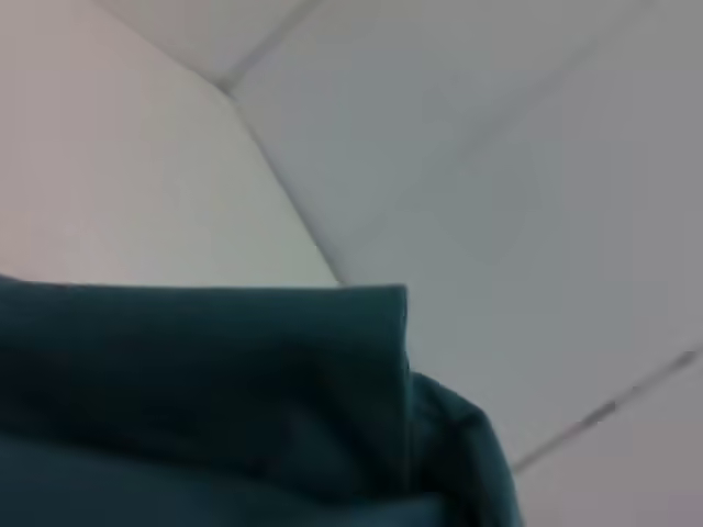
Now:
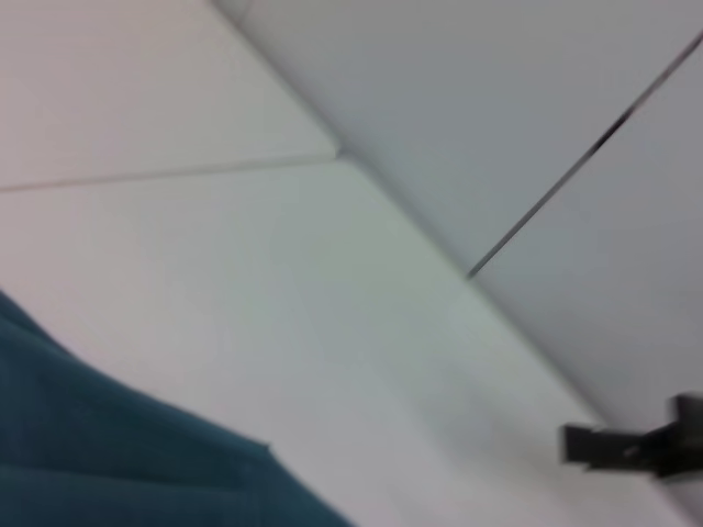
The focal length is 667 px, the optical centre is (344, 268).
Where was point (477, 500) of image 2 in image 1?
out of view
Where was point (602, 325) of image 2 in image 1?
out of view
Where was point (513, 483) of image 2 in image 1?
out of view
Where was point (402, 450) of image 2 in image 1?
out of view
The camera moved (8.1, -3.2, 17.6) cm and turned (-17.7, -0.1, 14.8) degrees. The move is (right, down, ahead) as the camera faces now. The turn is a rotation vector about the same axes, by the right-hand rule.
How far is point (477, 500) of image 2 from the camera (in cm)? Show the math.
Same point in image 1: out of view, so can't triangulate
Depth by eye ≈ 44.7 cm
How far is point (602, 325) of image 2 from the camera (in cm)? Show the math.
Same point in image 1: out of view, so can't triangulate
Depth by eye ≈ 64.6 cm
